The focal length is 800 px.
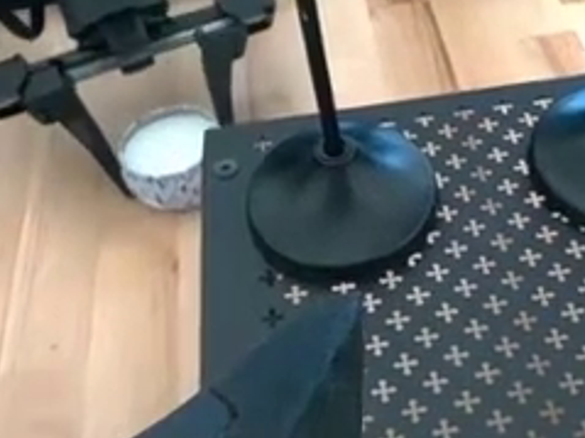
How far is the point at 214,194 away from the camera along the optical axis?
302mm

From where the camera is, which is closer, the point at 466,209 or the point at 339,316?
the point at 339,316

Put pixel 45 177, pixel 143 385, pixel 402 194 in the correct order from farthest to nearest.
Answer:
1. pixel 45 177
2. pixel 143 385
3. pixel 402 194

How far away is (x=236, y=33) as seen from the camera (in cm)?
48.1

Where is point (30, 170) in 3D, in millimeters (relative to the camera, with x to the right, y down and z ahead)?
(-161, -31, 527)

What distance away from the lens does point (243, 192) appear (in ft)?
0.986

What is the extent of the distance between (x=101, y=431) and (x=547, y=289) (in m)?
0.242

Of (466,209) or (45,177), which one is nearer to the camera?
(466,209)

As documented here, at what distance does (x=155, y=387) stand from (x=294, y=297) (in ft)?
0.562

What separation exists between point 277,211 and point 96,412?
0.618 feet

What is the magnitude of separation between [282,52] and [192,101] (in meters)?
0.074

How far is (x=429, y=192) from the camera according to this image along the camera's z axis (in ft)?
0.904

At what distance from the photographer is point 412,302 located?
10.20 inches

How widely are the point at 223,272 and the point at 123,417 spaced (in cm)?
16.1

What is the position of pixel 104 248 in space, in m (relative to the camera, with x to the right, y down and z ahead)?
(-0.105, 0.016, 0.477)

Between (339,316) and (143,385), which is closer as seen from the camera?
(339,316)

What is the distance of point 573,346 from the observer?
23.9 centimetres

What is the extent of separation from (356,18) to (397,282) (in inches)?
13.95

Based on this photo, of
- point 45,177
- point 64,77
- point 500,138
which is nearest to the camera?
point 500,138

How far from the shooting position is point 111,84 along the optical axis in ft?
1.868

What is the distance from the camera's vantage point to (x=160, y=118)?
0.512 metres

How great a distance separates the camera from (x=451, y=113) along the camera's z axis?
0.309m

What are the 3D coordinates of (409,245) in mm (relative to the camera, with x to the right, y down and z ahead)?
(40, 9, 268)
